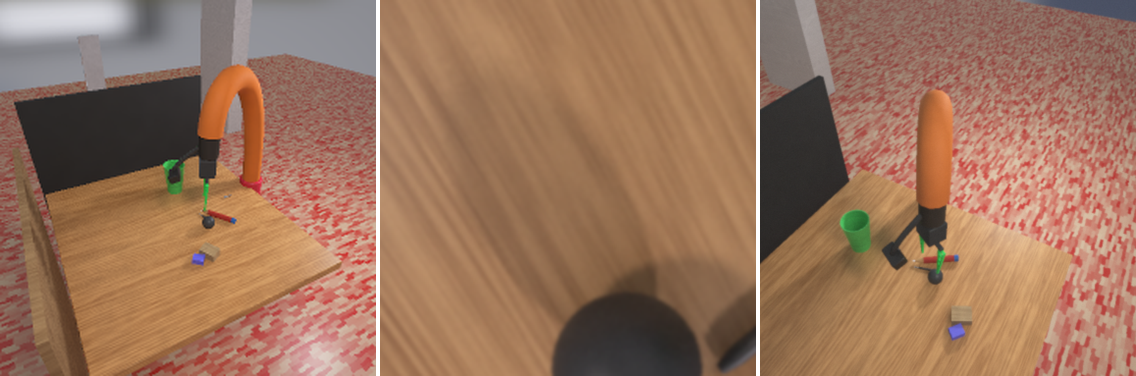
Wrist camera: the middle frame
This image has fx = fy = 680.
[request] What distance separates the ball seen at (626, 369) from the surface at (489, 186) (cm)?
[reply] 6.7 cm
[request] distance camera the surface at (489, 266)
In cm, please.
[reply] 20.7 cm
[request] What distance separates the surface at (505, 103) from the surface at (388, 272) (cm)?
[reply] 6.4 cm
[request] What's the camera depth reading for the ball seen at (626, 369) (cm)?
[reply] 16.7 cm
